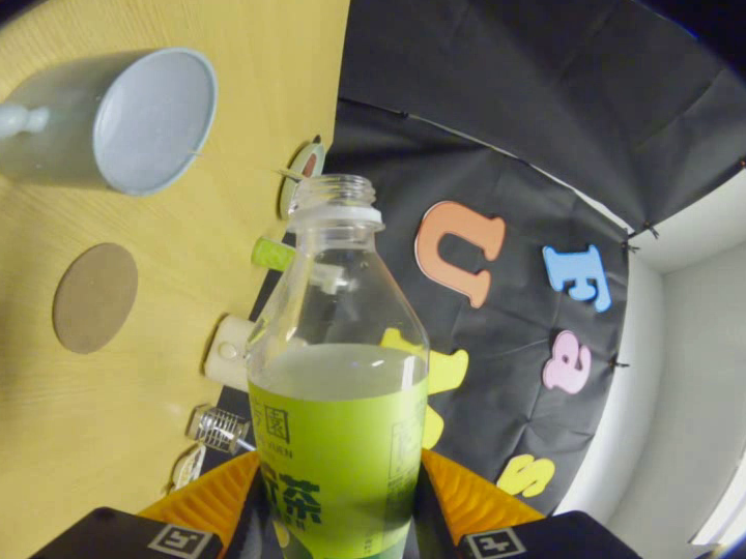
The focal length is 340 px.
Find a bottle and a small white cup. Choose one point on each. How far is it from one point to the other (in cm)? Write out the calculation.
Bottle: at (339, 343), depth ~ 9.1 cm
Small white cup: at (104, 122), depth ~ 10.6 cm
Gap across the image ~ 17.6 cm
Depth gap = 10.6 - 9.1 = 1.5 cm
Straight-line distance = sqrt(gap across the image**2 + depth gap**2) = sqrt(17.6**2 + 1.5**2) = 17.7 cm
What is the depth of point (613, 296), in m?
1.048
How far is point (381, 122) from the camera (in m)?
0.938
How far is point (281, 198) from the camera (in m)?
0.708
